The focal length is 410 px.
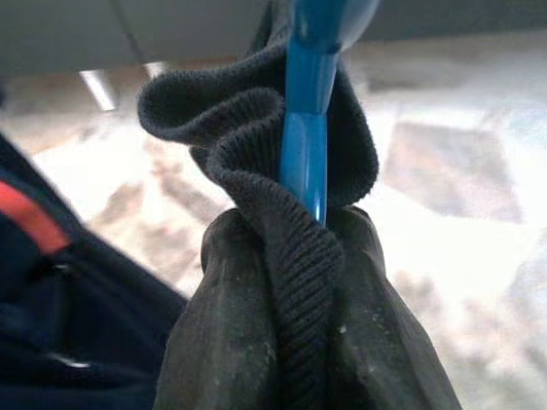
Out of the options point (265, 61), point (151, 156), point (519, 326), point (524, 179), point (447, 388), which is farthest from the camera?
point (151, 156)

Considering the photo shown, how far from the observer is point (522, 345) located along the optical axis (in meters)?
0.71

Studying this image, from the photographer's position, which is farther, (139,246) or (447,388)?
(139,246)

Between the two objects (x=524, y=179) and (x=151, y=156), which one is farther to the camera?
(x=151, y=156)

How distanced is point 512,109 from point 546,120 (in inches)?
2.90

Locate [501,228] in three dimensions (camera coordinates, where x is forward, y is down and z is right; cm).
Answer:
(83.7, 4.8, 45.2)

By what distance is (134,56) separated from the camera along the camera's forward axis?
0.93m

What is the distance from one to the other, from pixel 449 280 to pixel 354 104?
78.9 centimetres

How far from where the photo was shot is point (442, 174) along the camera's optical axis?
924 mm

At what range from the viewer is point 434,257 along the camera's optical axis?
0.82 m

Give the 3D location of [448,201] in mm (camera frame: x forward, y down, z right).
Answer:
(883, -6, 368)

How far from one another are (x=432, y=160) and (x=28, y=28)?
0.94 metres

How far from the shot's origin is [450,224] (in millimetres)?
853

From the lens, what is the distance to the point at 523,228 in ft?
2.73

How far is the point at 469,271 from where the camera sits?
0.79m

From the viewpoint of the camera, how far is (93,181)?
103.8 centimetres

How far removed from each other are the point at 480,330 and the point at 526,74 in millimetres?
685
